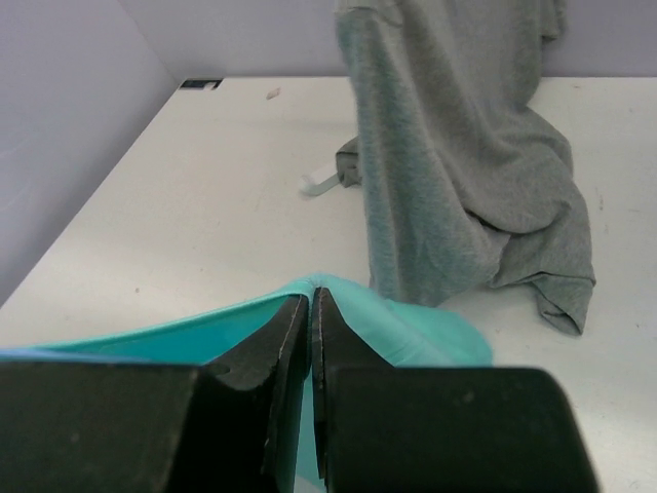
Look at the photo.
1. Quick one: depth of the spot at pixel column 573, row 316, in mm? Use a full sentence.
The spot at pixel column 573, row 316 appears at a camera distance of 384 mm.
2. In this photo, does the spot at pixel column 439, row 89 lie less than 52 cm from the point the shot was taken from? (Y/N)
Y
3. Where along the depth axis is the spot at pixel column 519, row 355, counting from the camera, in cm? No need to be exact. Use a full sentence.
The camera sees the spot at pixel column 519, row 355 at a depth of 40 cm.
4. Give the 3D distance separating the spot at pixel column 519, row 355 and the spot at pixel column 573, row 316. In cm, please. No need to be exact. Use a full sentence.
The real-world distance between the spot at pixel column 519, row 355 and the spot at pixel column 573, row 316 is approximately 6 cm.
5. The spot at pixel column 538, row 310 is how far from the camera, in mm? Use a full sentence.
The distance between the lens and the spot at pixel column 538, row 310 is 418 mm.
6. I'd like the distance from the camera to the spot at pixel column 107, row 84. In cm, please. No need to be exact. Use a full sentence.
The camera sees the spot at pixel column 107, row 84 at a depth of 79 cm.
